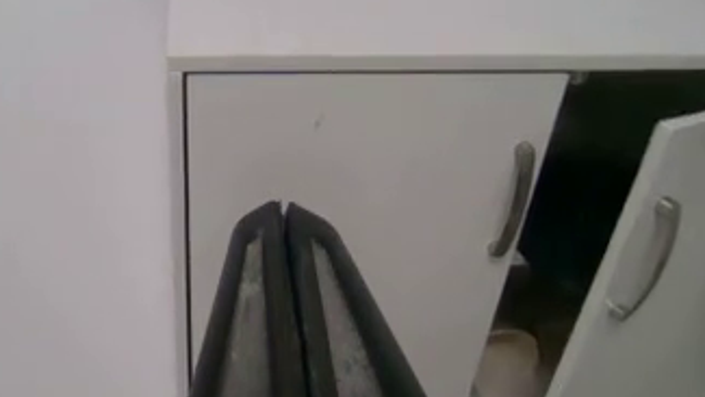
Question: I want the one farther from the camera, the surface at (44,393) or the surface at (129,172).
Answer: surface at (44,393)

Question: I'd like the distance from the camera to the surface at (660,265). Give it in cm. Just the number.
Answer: 45.5

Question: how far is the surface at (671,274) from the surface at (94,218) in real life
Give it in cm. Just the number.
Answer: 49.3

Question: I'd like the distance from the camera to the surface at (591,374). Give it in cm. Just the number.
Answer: 49.0

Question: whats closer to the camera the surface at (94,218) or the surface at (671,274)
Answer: surface at (671,274)

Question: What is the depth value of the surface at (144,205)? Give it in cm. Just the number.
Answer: 68.7

